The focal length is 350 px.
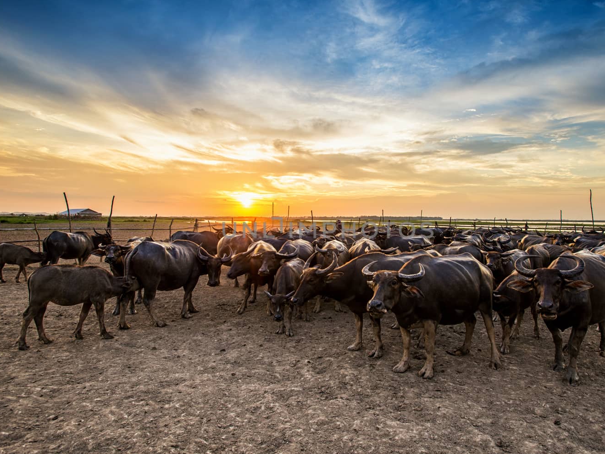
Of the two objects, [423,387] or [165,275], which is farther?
[165,275]

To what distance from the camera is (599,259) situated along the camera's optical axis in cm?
664

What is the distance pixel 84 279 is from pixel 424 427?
24.2 ft

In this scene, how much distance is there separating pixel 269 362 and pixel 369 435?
9.38 ft

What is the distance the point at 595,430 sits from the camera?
13.9ft

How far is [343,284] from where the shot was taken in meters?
7.36

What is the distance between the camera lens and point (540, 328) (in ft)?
27.4

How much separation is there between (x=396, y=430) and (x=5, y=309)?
11.1 metres

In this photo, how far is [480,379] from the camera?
577cm

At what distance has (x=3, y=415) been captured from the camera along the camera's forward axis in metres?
5.02

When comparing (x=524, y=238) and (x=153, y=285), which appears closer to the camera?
(x=153, y=285)

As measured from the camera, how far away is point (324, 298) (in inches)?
449

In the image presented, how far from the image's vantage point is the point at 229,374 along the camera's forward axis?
20.6 ft

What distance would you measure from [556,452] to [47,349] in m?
8.97

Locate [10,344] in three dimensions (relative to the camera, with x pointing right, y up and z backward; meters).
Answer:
(-6.04, -2.47, -7.62)

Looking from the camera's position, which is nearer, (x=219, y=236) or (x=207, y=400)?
(x=207, y=400)

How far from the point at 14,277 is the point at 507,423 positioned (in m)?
18.1

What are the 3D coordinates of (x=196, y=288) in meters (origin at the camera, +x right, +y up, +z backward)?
(-4.11, -2.41, -13.83)

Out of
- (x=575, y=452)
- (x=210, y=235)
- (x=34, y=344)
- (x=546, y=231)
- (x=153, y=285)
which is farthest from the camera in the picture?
(x=546, y=231)

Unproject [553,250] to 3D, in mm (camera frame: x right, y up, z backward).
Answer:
(8040, -768, -10512)

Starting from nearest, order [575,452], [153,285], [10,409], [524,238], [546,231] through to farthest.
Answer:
[575,452] < [10,409] < [153,285] < [524,238] < [546,231]

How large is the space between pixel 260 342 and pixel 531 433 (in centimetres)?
539

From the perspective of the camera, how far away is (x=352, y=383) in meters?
5.83
